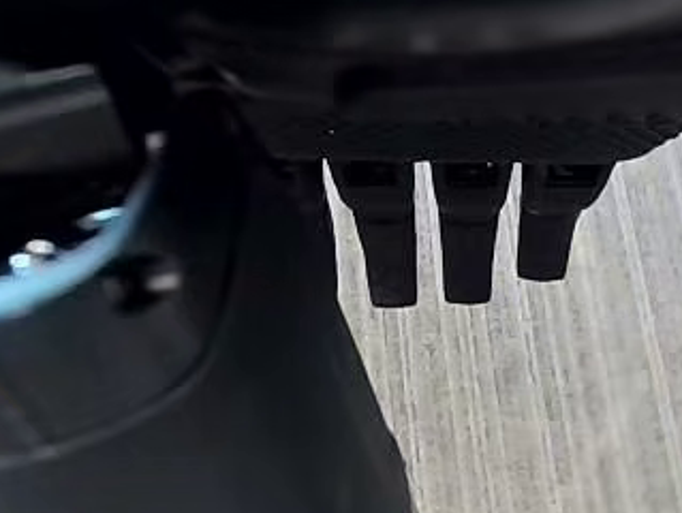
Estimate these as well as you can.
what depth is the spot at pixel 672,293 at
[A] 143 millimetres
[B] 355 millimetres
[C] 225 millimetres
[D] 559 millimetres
[D]
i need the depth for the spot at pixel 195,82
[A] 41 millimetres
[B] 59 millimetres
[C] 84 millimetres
[B]
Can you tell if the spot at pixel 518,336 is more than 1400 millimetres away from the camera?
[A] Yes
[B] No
[B]
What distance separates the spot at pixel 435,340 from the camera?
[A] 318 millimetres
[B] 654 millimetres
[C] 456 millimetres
[B]
